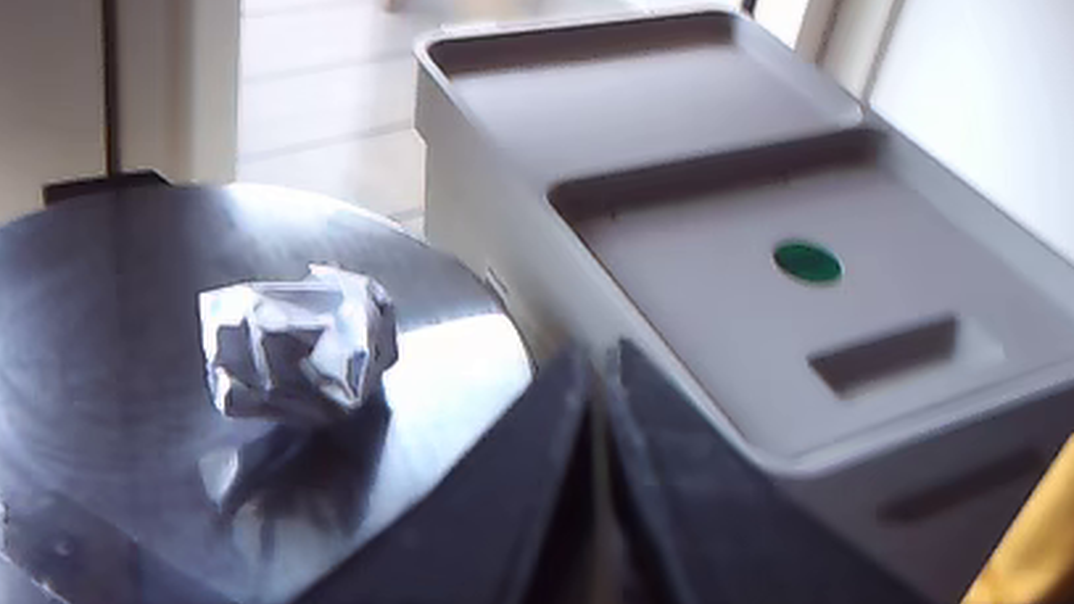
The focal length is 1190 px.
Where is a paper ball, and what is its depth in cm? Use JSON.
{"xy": [299, 346], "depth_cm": 44.6}
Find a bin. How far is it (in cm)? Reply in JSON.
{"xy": [750, 370], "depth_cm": 51.7}
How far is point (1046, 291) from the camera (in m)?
0.600
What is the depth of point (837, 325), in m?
0.551
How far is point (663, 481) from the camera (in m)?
0.097
